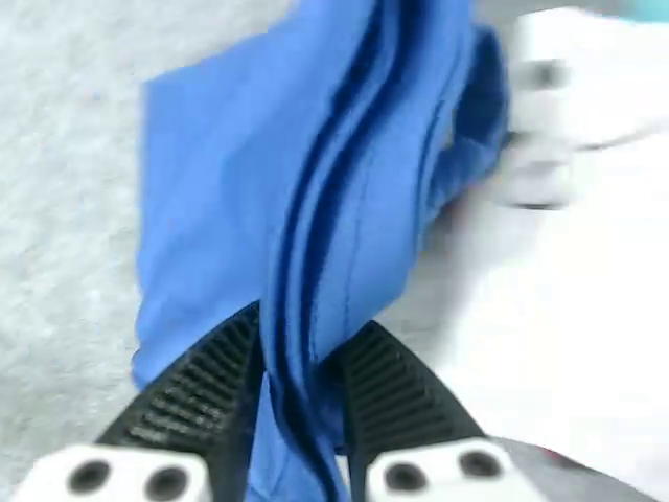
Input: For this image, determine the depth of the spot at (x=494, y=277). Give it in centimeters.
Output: Roughly 21 centimeters
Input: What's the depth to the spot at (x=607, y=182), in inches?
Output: Roughly 8 inches
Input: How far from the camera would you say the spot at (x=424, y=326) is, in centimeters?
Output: Roughly 22 centimeters
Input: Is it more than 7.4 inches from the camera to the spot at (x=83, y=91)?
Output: Yes
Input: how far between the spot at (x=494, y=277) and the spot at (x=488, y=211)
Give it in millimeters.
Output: Roughly 30 millimeters
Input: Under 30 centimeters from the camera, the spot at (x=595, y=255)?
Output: Yes
